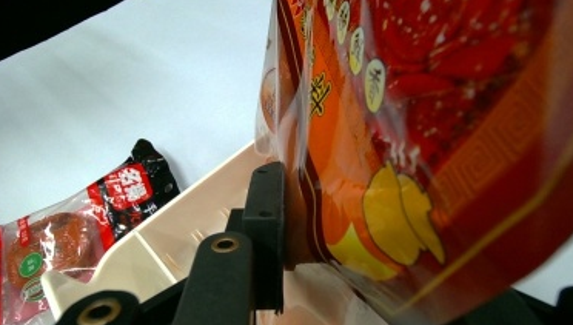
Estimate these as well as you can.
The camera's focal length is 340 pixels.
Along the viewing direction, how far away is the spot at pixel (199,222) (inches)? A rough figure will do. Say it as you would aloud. nine inches
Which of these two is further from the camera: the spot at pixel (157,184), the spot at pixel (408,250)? the spot at pixel (157,184)
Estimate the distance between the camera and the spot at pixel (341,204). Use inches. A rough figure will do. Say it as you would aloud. three inches
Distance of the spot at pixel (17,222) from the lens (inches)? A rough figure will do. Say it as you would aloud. ten inches
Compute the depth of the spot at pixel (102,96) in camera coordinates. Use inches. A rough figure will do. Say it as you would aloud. fifteen inches
